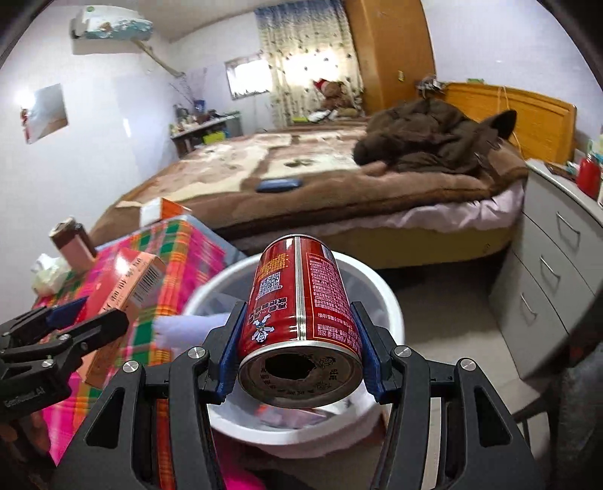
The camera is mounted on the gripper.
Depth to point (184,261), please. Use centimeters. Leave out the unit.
37.4
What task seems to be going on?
The gripper seems to be dropping a drink can into a bin.
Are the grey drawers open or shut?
The grey drawers are shut.
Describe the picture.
A black and blue gripper holds a red can over a white bin in a bedroom, with a bed, a grey drawer unit and a table with a bright plaid cloth around it.
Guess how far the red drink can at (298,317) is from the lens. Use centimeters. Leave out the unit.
8.2
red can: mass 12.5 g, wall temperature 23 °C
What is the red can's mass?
The red can's mass is 12.5 g.
